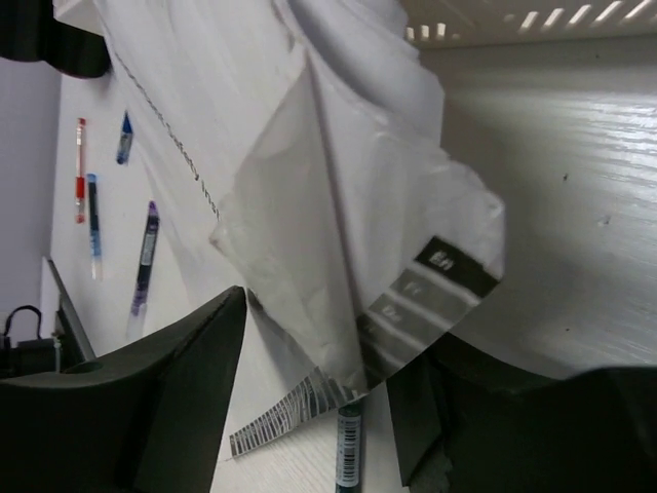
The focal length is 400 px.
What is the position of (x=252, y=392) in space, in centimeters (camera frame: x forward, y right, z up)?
(23.8, -4.5, -8.3)

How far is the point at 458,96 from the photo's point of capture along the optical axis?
0.464ft

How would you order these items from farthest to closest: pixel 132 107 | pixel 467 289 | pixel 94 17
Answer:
pixel 94 17, pixel 132 107, pixel 467 289

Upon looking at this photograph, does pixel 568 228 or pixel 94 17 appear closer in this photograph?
pixel 568 228

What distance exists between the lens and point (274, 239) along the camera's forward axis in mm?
73

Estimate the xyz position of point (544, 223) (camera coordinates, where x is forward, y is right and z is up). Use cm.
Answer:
(12.0, 6.5, 0.9)

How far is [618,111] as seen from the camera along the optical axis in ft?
0.350

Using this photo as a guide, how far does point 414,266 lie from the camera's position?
65mm

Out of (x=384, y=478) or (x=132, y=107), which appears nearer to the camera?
(x=384, y=478)

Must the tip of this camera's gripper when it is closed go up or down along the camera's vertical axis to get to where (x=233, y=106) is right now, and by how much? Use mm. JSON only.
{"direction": "up", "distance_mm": 51}

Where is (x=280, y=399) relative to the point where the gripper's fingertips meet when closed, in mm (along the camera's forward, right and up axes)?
(67, -20, -62)

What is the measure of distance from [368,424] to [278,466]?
79mm

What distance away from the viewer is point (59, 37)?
0.423 meters

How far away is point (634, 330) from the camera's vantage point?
4.07 inches

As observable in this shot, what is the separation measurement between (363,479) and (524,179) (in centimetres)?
13.6

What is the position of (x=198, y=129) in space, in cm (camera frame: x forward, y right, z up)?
(13.0, -4.2, 4.0)

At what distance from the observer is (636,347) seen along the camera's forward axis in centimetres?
10.3

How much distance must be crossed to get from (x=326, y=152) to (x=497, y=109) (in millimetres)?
91

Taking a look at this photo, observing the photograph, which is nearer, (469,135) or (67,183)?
(469,135)

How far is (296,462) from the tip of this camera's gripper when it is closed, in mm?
109

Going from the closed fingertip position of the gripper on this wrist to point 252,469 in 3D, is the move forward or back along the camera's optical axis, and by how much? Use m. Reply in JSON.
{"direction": "forward", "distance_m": 0.088}

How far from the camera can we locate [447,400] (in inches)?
2.69

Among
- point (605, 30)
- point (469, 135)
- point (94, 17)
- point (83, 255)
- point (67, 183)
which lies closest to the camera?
point (605, 30)

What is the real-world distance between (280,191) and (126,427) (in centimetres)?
4.6

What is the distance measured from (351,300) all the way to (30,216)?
93.1 centimetres

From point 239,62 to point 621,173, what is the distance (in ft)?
0.331

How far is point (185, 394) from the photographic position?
0.290 ft
